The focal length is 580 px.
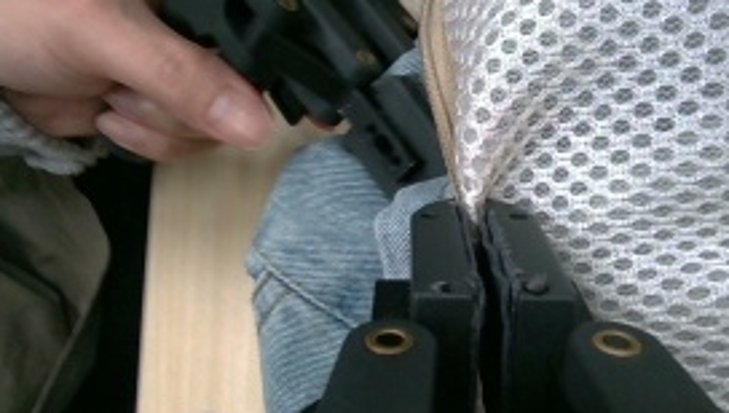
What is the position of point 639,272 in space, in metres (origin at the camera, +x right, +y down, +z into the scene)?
(0.057, 0.014, 0.117)

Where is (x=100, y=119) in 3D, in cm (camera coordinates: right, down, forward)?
(-9.8, -3.3, 22.6)

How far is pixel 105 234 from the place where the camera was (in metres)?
0.381

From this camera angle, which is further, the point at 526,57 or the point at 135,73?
the point at 135,73

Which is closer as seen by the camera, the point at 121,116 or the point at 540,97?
the point at 540,97

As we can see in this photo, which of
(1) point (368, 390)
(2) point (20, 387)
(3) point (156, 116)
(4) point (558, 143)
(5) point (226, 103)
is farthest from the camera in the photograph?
(2) point (20, 387)

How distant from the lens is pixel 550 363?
0.075m

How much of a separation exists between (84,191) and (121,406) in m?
0.145

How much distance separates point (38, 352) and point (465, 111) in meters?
0.326

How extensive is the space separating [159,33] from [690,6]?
0.149 metres

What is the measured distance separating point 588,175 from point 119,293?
0.321 metres

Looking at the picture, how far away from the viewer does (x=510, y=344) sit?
0.076 meters

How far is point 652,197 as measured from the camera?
0.384 feet

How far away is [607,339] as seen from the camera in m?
0.068

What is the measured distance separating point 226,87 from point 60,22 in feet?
0.180

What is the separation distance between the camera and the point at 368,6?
17.9cm

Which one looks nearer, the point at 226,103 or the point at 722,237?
the point at 722,237

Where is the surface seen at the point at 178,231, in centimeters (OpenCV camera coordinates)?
(-8.4, 1.2, 27.2)

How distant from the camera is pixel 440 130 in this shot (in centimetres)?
12.9

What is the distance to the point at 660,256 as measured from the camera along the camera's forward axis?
116mm

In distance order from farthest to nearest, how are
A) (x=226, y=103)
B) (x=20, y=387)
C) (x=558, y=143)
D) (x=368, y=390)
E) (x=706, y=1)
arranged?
(x=20, y=387) > (x=226, y=103) > (x=558, y=143) > (x=706, y=1) > (x=368, y=390)

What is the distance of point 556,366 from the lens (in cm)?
7.4

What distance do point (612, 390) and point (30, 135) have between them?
237 mm
